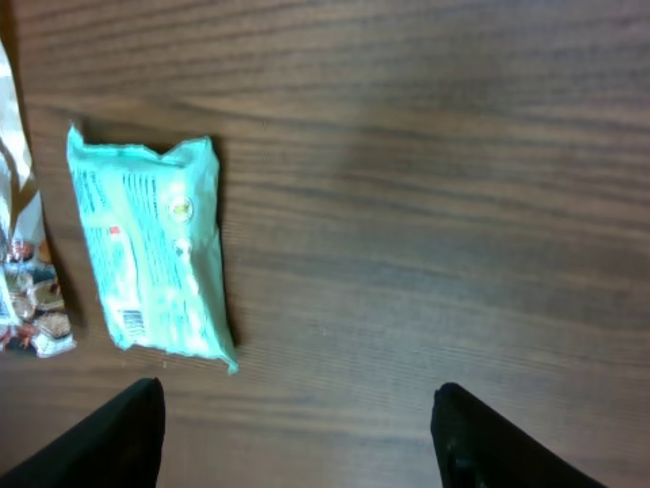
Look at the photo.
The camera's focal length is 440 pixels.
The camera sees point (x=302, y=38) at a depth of 17.6 cm.
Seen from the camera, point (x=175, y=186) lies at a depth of 18.8 cm.
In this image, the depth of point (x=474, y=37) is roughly 16.2 cm.
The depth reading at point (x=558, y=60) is 15.9 cm.
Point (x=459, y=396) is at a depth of 8.4 cm.
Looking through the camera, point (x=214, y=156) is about 19.3 cm away.
